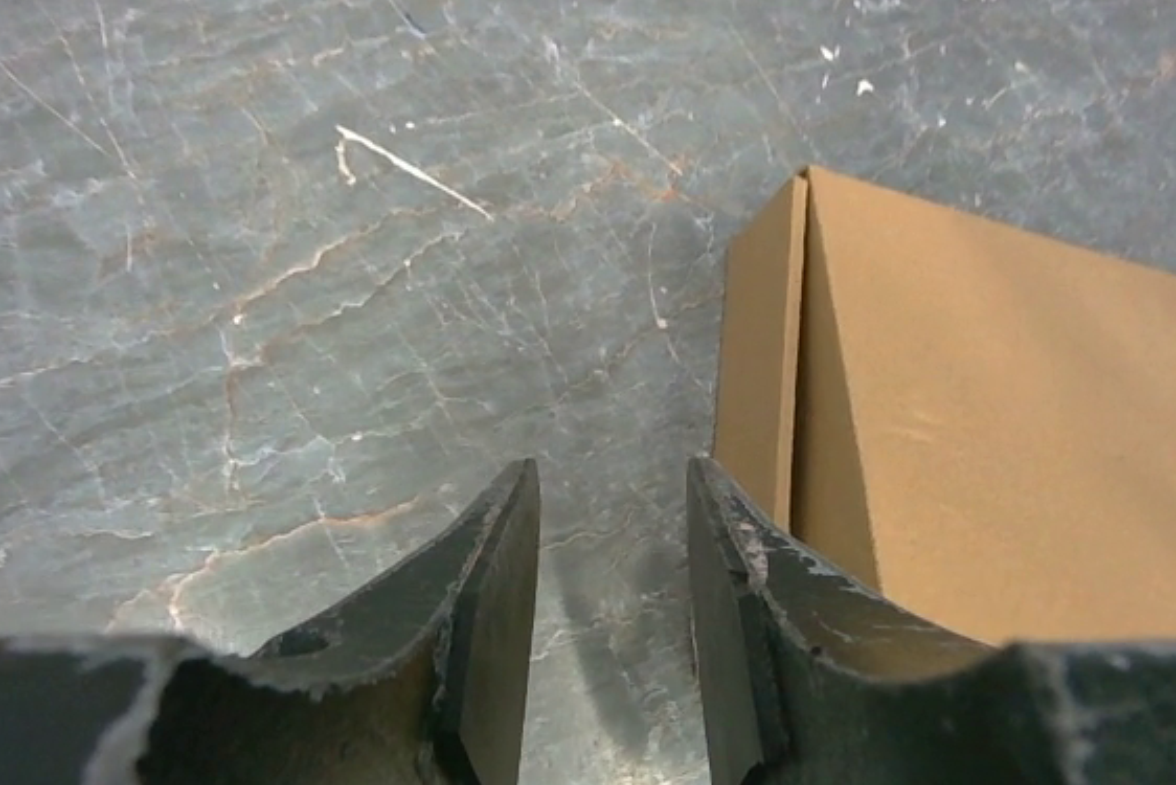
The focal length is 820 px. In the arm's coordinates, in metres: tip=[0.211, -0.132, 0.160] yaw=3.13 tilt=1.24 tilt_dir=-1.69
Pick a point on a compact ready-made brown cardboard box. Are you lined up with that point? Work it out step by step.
Compact ready-made brown cardboard box: pixel (1009, 421)
Going straight down, the gripper lands at: (478, 566)
Error right in the picture ≈ 0.154 m
Error up in the picture ≈ 0.039 m
Picture right, in the arm's axes = (cos(yaw), sin(yaw)) = (cos(3.13), sin(3.13)) = (-1.000, 0.012)
Picture up, in the arm's axes = (-sin(yaw), cos(yaw)) = (-0.012, -1.000)
Move = error right × picture right + error up × picture up = 0.154 × (-1.000, 0.012) + 0.039 × (-0.012, -1.000) = (-0.154, -0.037) m
Target = tip + move = (0.211, -0.132) + (-0.154, -0.037) = (0.057, -0.169) m
Distance to move = √((-0.154)² + (-0.037)²) = 0.158 m
Lined up (within 0.02 m)? 0.158 ≥ 0.02, so no
